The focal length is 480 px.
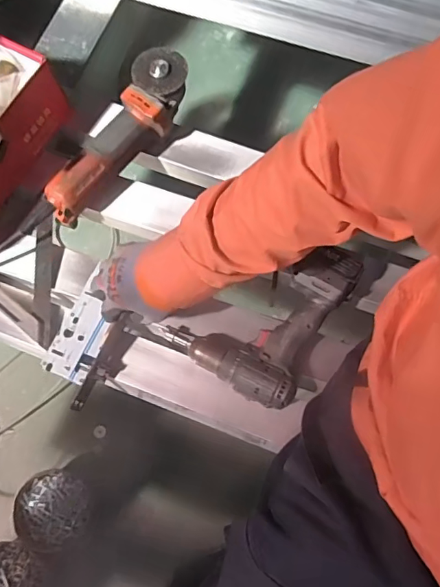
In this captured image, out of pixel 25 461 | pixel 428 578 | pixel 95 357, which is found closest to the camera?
pixel 428 578

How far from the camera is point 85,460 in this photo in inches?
45.67

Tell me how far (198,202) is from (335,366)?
0.34 m

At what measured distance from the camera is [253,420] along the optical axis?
639mm

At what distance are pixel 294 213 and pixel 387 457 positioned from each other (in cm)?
25.2

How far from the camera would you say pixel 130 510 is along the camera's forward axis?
3.695ft

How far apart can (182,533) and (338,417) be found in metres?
0.79

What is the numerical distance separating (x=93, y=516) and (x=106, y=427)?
0.21 metres

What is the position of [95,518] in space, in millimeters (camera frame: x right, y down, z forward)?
(-286, 524, 1109)

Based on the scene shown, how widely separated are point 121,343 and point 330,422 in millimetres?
330

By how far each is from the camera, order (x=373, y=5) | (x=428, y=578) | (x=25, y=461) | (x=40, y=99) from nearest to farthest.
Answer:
(x=428, y=578)
(x=40, y=99)
(x=373, y=5)
(x=25, y=461)

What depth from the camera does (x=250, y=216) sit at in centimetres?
47.5

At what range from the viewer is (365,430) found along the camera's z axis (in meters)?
0.47

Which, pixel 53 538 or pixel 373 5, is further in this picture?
pixel 53 538

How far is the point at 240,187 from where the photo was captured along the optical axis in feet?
1.56

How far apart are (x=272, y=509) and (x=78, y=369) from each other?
1.046 feet

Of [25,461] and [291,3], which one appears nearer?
[291,3]

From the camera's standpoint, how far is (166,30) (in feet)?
5.17

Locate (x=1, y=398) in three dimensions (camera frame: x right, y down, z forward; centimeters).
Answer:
(-54.7, 27.3, 126.4)

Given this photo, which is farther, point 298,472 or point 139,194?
point 139,194

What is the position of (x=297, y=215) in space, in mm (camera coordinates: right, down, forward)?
(72, -70, 437)

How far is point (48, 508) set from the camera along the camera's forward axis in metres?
1.10

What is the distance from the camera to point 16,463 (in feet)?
3.92
